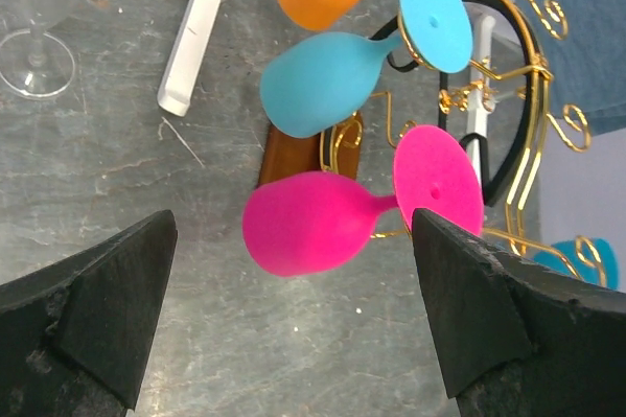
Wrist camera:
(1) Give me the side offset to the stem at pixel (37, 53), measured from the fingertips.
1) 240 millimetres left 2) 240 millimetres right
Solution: 1)
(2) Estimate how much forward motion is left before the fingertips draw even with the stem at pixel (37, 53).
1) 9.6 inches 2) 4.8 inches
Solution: 1)
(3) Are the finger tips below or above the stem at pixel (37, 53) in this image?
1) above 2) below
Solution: 2)
